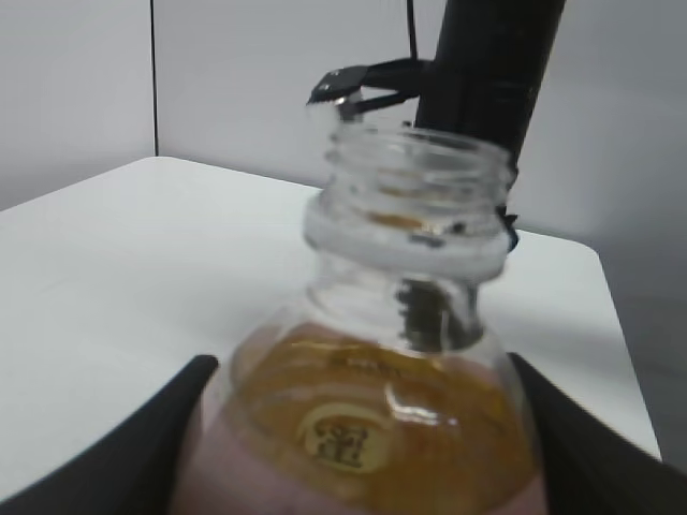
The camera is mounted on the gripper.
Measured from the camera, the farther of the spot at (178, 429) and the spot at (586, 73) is the spot at (586, 73).
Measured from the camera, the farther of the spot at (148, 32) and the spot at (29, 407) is the spot at (148, 32).
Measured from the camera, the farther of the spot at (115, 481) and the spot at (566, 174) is the spot at (566, 174).
